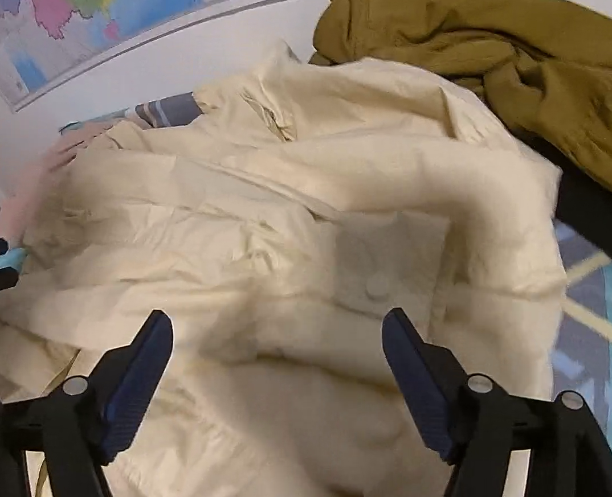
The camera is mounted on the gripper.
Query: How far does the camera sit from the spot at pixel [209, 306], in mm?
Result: 183
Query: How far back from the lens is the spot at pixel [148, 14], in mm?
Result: 341
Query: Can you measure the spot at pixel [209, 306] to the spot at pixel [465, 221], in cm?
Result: 14.4
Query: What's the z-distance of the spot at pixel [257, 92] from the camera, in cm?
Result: 31.4
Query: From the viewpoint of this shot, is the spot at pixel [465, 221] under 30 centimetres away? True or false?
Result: true
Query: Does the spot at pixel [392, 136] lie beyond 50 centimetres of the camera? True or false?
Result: false
